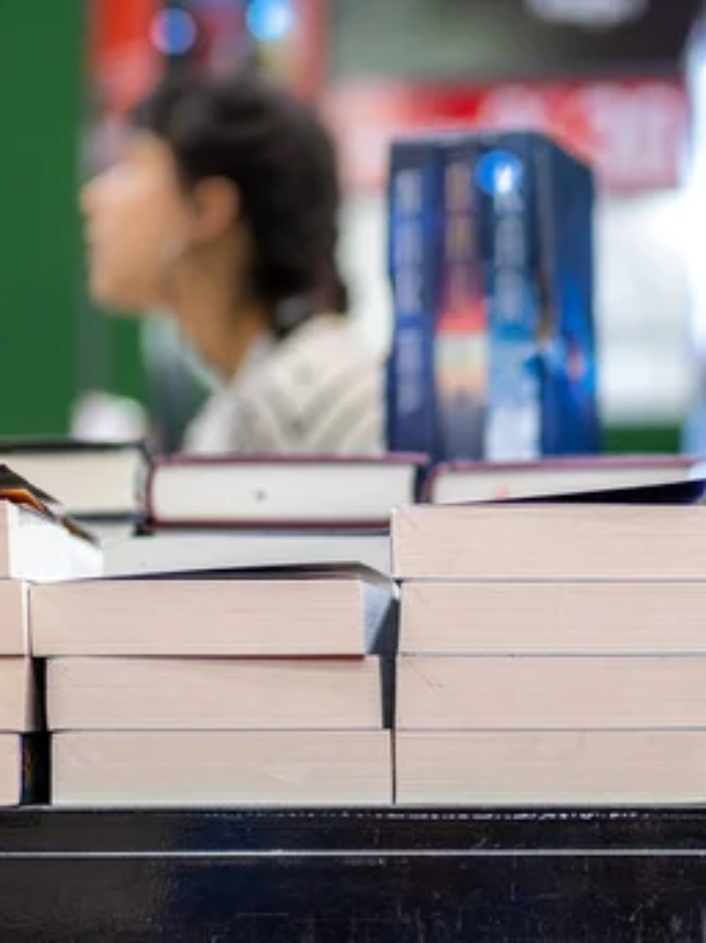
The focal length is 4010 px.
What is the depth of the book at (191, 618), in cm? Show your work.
Edges: (30, 614), (385, 614)
Physical span ≈ 14.4 cm
Apparent span = 385 − 30 = 355 px
Distance = focal length × physical span ÷ apparent span = 4010 × 14.4 ÷ 355 = 162.7 cm
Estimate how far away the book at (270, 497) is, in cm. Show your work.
Edges: (146, 492), (427, 491)
Physical span ≈ 12.6 cm
Apparent span = √((427 − 146)² + (492 − 491)²) = 281 px
Distance = focal length × physical span ÷ apparent span = 4010 × 12.6 ÷ 281 = 179.8 cm
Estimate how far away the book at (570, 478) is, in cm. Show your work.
Edges: (428, 485), (705, 472)
Physical span ≈ 12.9 cm
Apparent span = √((705 − 428)² + (485 − 472)²) = 277 px
Distance = focal length × physical span ÷ apparent span = 4010 × 12.9 ÷ 277 = 186.7 cm
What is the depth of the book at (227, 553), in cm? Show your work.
Edges: (103, 552), (390, 550)
Physical span ≈ 12.8 cm
Apparent span = √((390 − 103)² + (552 − 550)²) = 287 px
Distance = focal length × physical span ÷ apparent span = 4010 × 12.8 ÷ 287 = 178.8 cm
